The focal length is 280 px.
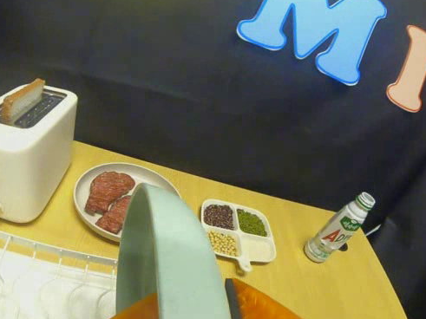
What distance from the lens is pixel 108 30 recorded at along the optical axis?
0.523 meters

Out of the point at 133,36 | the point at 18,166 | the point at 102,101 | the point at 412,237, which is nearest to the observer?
the point at 18,166

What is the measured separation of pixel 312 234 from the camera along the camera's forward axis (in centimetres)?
66.9

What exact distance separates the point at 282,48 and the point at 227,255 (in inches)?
20.60

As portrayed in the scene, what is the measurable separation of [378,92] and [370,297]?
2.020ft

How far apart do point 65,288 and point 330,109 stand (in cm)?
73.1

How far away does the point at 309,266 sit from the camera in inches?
21.51

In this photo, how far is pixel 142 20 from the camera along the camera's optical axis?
0.524 meters

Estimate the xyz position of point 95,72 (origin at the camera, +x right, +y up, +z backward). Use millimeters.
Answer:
(-259, 224, -565)

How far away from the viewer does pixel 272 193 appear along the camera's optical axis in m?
0.812

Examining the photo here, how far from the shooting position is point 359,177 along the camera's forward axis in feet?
2.738

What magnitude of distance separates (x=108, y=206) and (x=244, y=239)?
10.59 inches

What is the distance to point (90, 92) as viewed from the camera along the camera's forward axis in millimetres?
587

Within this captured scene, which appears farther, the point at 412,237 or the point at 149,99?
the point at 412,237

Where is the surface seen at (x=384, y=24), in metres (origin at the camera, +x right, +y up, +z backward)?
(0.462, 0.427, -0.585)

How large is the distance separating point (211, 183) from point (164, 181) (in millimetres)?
163

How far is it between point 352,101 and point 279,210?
39.4 centimetres

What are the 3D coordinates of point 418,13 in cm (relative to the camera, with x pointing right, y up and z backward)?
(61.7, 51.6, -56.8)

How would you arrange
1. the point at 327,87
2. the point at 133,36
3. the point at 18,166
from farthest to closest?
the point at 327,87 > the point at 133,36 > the point at 18,166

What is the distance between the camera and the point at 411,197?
857mm

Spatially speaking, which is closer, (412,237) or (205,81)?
(205,81)

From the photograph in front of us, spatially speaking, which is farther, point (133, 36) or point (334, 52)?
point (334, 52)

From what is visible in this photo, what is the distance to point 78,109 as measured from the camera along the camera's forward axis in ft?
1.974
